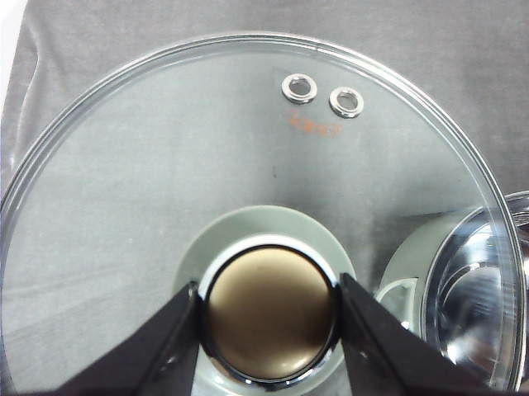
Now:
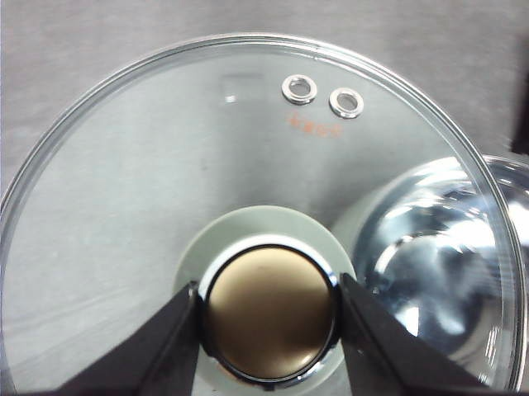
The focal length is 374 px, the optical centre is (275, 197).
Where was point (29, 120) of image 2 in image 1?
[118, 113]
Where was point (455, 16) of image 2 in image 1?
out of view
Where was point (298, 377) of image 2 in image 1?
moved
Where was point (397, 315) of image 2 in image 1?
[457, 340]
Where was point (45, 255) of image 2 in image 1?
[120, 239]
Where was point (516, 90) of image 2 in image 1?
out of view
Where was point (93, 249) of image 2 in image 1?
[164, 239]
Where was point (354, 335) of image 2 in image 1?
on the gripper
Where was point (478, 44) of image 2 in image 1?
out of view
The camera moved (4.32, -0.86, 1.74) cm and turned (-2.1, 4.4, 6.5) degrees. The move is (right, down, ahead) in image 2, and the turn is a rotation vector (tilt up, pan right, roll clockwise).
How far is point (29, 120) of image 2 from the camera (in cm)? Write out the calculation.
Match in image 1: (118, 113)
Lens distortion: small
Without the rotation = (118, 113) rotated by (2.1, -4.4, -6.5) degrees = (72, 116)
Shift in x = 72 - 29 = 43 px
Pixels from centre = 72 - 275 = -203 px
Depth = (focal length × move right - pixels from centre × move ahead) / shift = (374 × 4.32 - (-203) × 1.74) / 43 = (1615.68 - (-353.22)) / 43 = 1968.9 / 43 = 45.8 cm
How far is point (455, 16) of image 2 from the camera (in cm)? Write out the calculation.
Match in image 1: out of view, so can't triangulate
Depth by eye ≈ 52.1 cm
